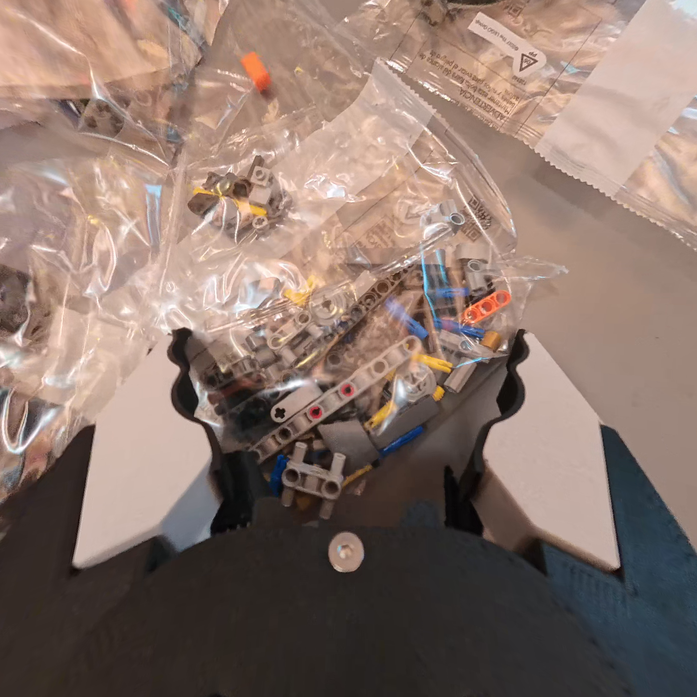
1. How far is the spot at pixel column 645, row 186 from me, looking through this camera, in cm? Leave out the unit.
14.0
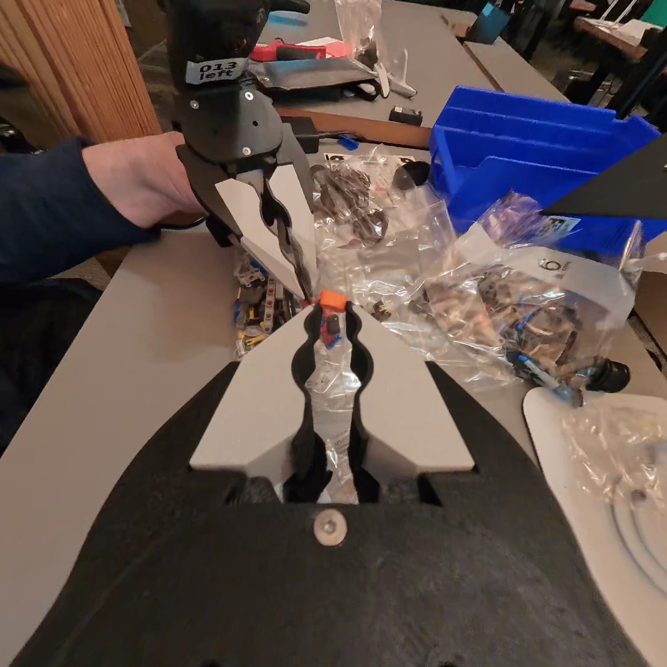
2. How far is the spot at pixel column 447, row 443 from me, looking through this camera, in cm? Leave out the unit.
6.8
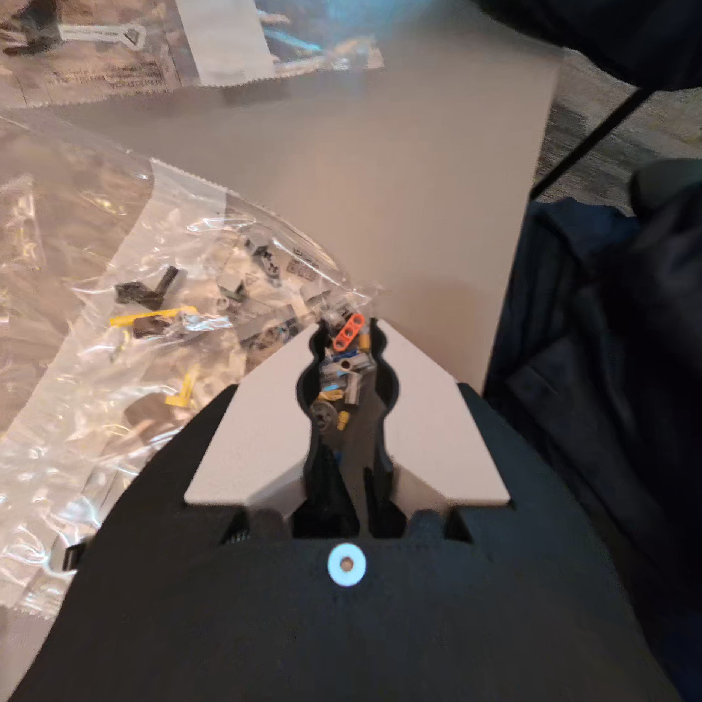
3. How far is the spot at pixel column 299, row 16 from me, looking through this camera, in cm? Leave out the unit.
19.7
